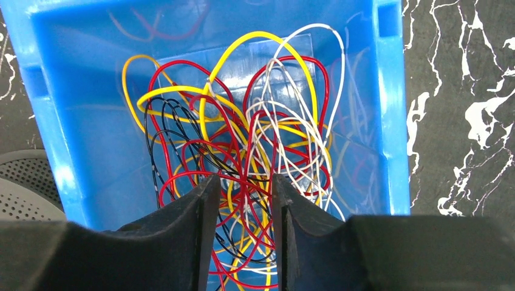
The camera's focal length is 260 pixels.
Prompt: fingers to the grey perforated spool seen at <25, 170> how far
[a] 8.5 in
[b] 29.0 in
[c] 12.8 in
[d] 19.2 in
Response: [a] 8.5 in

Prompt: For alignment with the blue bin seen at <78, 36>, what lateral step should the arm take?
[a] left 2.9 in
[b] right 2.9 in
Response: [a] left 2.9 in

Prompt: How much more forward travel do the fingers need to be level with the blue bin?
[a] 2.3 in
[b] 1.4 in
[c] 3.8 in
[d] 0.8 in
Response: [b] 1.4 in

